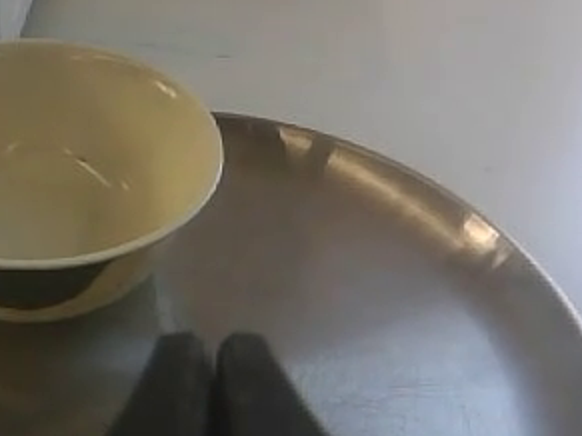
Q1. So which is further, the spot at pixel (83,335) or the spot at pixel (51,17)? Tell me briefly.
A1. The spot at pixel (51,17), I'd say.

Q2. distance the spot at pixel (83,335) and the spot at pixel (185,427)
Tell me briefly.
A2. ~23.8 centimeters

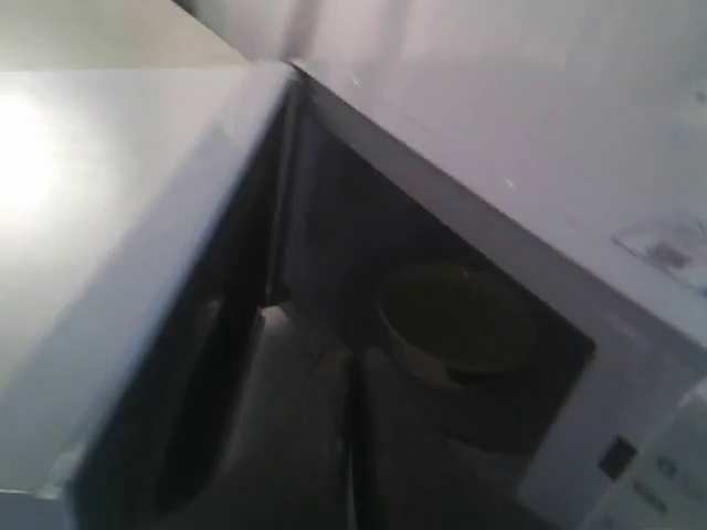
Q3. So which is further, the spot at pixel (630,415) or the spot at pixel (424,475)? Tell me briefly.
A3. The spot at pixel (630,415), I'd say.

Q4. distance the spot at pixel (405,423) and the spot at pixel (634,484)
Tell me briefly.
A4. ~15.5 centimeters

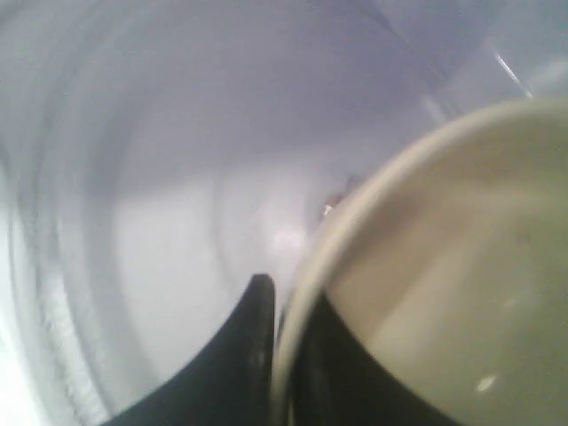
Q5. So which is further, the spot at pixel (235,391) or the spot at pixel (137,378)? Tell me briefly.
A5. The spot at pixel (137,378), I'd say.

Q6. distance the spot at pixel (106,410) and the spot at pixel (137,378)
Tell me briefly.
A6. ~1.4 centimeters

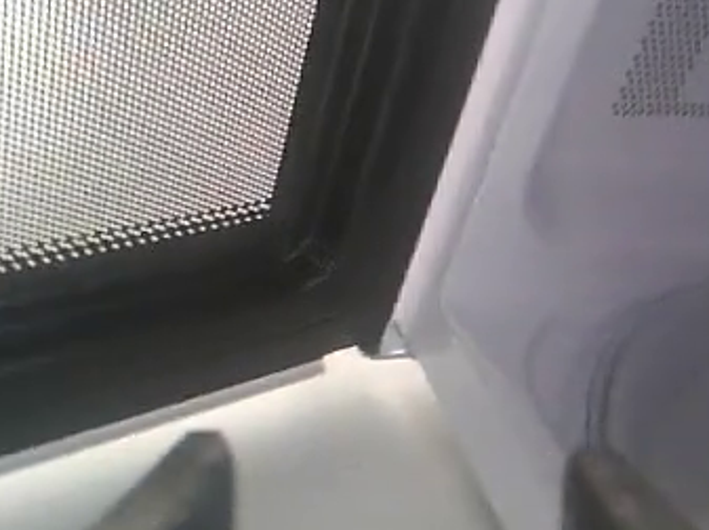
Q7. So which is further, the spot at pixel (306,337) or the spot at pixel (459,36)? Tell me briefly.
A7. The spot at pixel (306,337), I'd say.

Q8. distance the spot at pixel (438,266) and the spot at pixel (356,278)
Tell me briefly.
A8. ~3.9 centimeters

